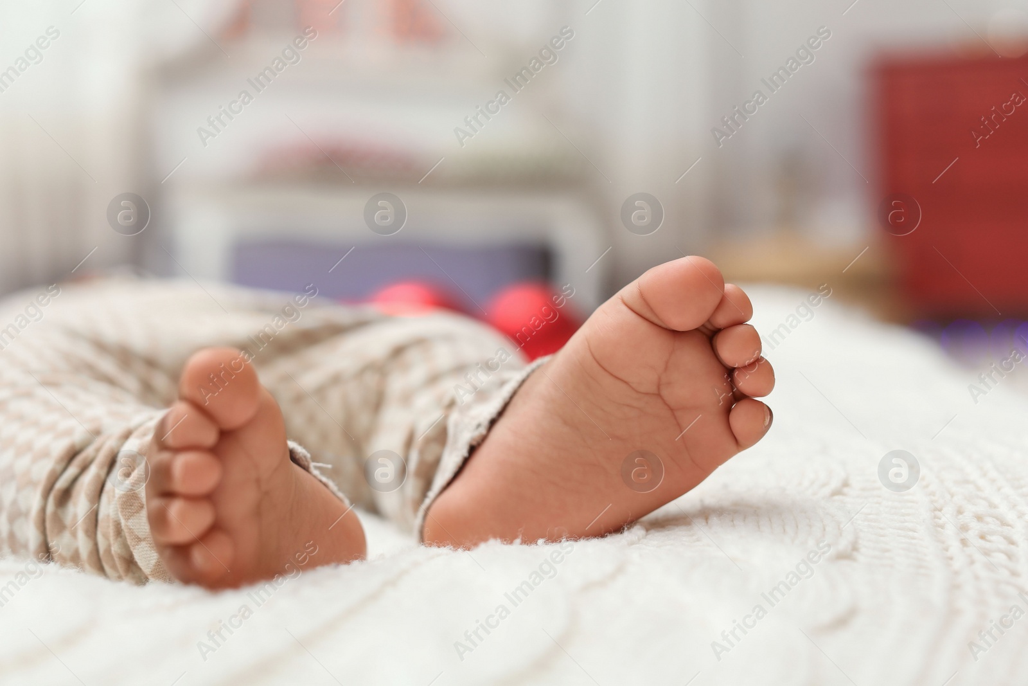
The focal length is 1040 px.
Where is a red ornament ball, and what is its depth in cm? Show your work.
Pixel: (534, 318)
Opposite edges: (491, 303), (574, 332)
Apparent size = √((574 - 491)² + (332 - 303)²) = 88 px
Physical size ≈ 7.0 cm
Distance from the camera = focal length × physical size / apparent size = 1040 × 7.0 / 88 = 82.7 cm
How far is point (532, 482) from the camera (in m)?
0.365
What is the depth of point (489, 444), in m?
0.384
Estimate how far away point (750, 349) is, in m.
0.341
